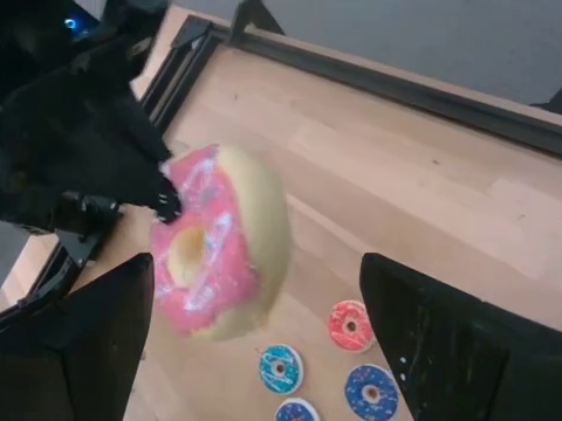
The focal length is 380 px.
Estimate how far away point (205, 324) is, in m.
0.141
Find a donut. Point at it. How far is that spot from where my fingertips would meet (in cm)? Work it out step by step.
Where the fingertips would meet: pixel (265, 274), depth ≈ 10.9 cm
Donut: pixel (213, 257), depth ≈ 13.2 cm
Forward = object depth - fingertip depth = 13.2 - 10.9 = 2.3 cm
Right of the fingertips ≈ -1.6 cm
Down from the fingertips ≈ -0.2 cm
Straight-line distance = √(forward² + right² + down²) = √(2.3² + (-1.6)² + (-0.2)²) = 2.8 cm
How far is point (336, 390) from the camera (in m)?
0.373
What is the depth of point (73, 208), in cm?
58.9
